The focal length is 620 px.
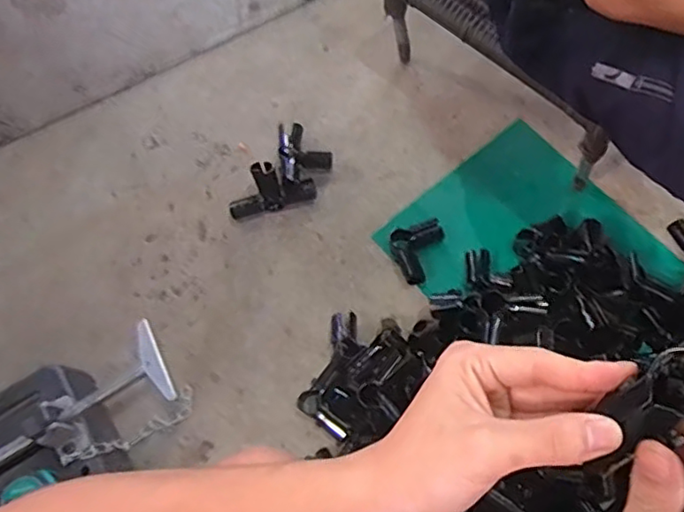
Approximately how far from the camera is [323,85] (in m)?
1.045

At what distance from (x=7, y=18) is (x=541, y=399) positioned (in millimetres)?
1208

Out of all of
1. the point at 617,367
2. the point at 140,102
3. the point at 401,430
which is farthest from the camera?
the point at 140,102

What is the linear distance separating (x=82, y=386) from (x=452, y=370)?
67.6 cm

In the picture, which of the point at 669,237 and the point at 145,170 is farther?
the point at 145,170

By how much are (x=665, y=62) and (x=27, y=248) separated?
0.903 meters

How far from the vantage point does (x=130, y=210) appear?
3.244ft

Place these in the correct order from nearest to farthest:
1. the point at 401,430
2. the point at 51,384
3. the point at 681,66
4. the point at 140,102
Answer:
1. the point at 401,430
2. the point at 681,66
3. the point at 51,384
4. the point at 140,102

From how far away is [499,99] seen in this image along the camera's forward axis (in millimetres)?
1003

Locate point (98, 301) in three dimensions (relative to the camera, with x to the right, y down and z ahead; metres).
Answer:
(-0.339, 0.063, 0.952)

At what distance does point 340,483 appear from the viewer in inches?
12.47

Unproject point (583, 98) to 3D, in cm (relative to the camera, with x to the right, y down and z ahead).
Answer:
(27.9, -18.2, 67.4)

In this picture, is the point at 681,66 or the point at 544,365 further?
the point at 681,66

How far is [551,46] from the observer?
2.272 feet

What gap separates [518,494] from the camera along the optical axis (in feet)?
2.301

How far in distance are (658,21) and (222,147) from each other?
0.694m

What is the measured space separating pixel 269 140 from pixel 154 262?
0.839 feet

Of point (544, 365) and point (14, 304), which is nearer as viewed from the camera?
point (544, 365)

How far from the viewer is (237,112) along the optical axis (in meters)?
1.040

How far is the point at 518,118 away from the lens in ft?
3.150

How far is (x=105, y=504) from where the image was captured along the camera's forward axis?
1.162 feet

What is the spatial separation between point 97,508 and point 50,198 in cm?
79.3

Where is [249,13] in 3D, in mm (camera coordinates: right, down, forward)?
(-159, -437, 1137)
